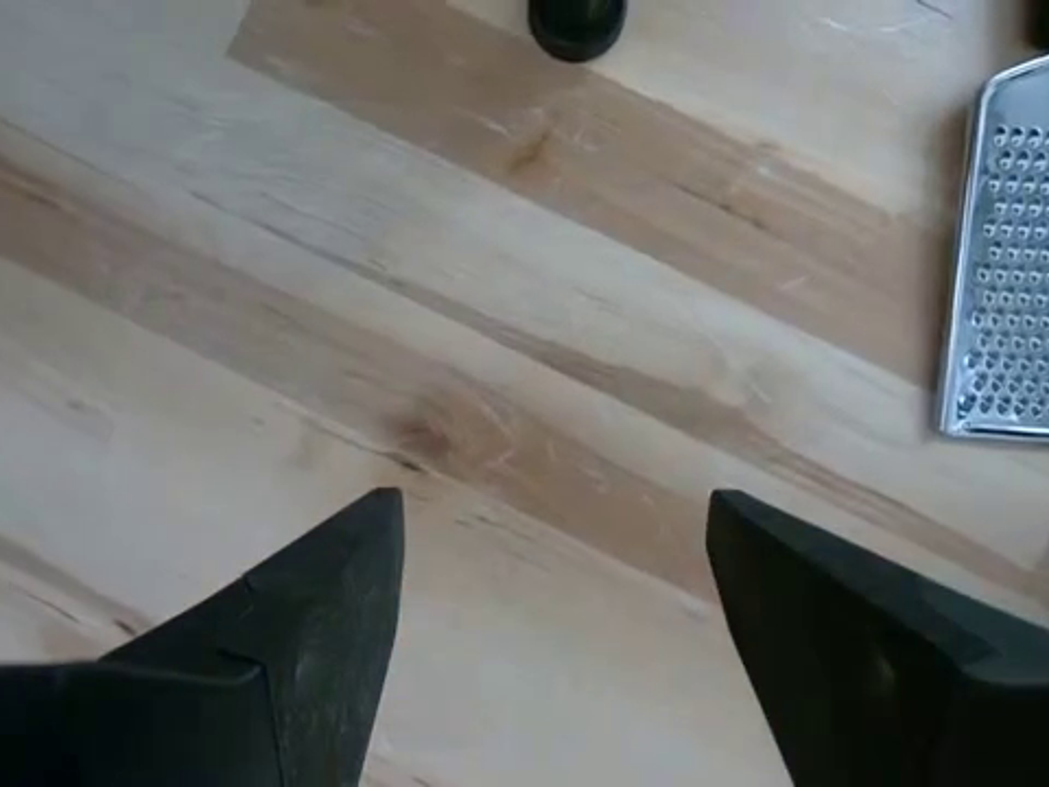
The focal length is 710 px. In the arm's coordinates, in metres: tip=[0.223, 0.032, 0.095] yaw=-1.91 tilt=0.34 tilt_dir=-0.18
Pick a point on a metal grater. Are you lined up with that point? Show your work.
Metal grater: at (1047, 252)
Spot straight below the gripper: (549, 450)
Offset right in the picture ≈ 0.149 m
Offset up in the picture ≈ 0.061 m
Picture right, in the arm's axes = (cos(yaw), sin(yaw)) = (cos(-1.91), sin(-1.91)) = (-0.333, -0.943)
Picture up, in the arm's axes = (-sin(yaw), cos(yaw)) = (0.943, -0.333)
Move = offset right × picture right + offset up × picture up = 0.149 × (-0.333, -0.943) + 0.061 × (0.943, -0.333) = (0.008, -0.161) m
New position = tip + move = (0.223, 0.032) + (0.008, -0.161) = (0.231, -0.129) m
Distance to move = √(0.008² + (-0.161)²) = 0.161 m
Lined up (within 0.02 m)? 0.161 ≥ 0.02, so no
